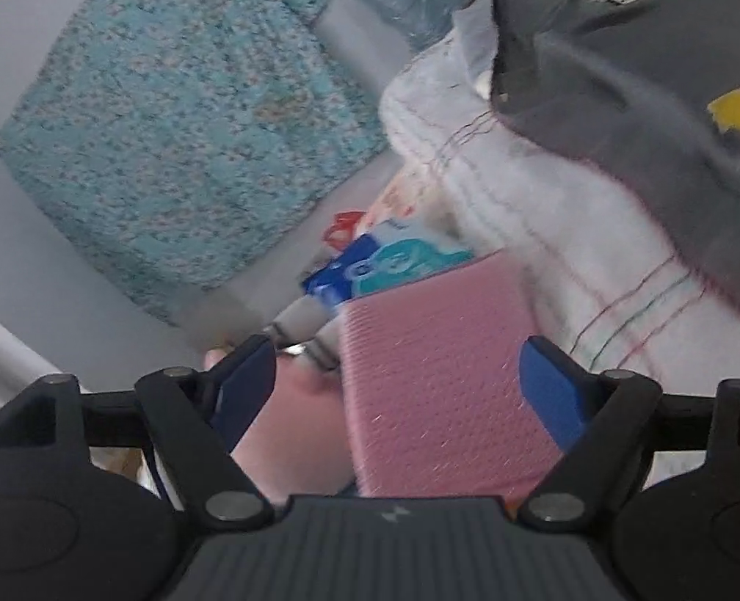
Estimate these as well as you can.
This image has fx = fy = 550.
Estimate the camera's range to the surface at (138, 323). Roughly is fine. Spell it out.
two hundred four centimetres

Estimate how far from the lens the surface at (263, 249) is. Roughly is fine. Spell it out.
two hundred two centimetres

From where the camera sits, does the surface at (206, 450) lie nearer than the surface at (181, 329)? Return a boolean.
true

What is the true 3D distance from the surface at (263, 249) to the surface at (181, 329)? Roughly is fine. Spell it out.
fifty-two centimetres

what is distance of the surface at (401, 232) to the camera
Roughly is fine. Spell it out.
thirty-seven centimetres

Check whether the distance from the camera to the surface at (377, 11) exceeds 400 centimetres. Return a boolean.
false

